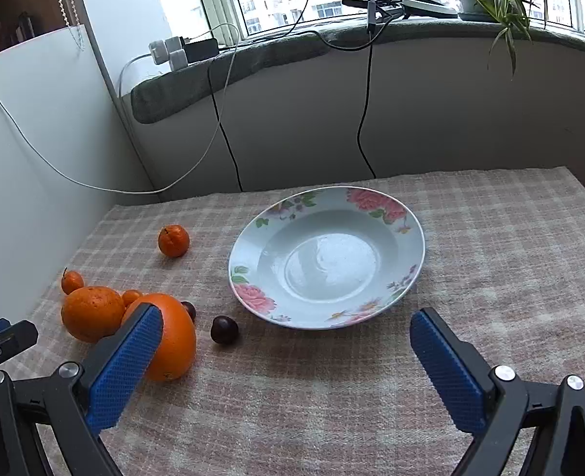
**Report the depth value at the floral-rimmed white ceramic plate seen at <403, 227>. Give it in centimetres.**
Roughly 27 centimetres from the viewpoint.

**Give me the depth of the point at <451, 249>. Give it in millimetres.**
Maybe 264 millimetres.

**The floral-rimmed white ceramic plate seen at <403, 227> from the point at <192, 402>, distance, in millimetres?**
Approximately 240 millimetres.

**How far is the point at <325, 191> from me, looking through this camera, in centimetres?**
It's 33 centimetres away.

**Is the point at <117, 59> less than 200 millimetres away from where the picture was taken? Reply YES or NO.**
NO.

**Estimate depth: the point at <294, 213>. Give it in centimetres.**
The camera is 33 centimetres from the point at <294, 213>.

